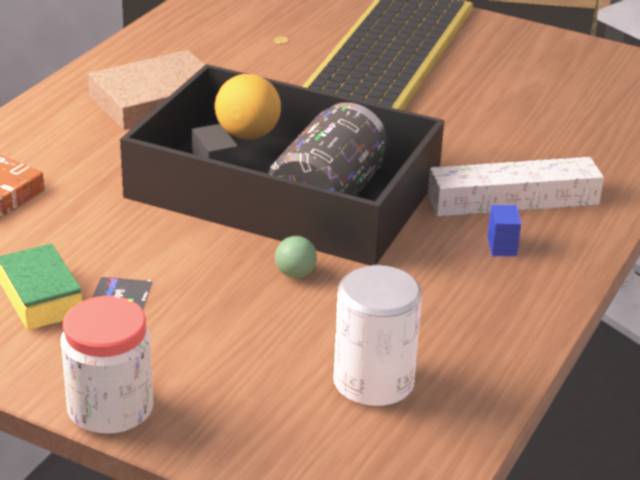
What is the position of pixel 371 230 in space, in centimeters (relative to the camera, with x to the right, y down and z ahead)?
(5.3, -1.0, 141.5)

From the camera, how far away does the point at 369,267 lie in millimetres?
1246

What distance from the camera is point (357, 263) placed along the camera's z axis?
1442 mm

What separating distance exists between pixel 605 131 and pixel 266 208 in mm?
479

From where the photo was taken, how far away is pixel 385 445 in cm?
121.3

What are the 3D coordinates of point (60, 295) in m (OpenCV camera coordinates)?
(-0.248, 0.053, 1.326)

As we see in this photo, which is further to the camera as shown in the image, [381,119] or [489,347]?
[381,119]

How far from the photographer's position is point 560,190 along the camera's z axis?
1532 mm

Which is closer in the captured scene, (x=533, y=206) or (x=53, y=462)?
(x=533, y=206)

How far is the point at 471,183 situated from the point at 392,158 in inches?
4.82

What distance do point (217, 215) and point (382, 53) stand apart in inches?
17.29

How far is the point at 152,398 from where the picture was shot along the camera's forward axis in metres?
1.231

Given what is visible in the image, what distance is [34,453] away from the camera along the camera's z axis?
8.101ft

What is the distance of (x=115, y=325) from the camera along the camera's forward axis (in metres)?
1.177

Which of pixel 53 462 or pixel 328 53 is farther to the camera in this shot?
pixel 53 462

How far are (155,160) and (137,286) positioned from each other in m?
0.160

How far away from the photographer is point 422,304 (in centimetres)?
138.7
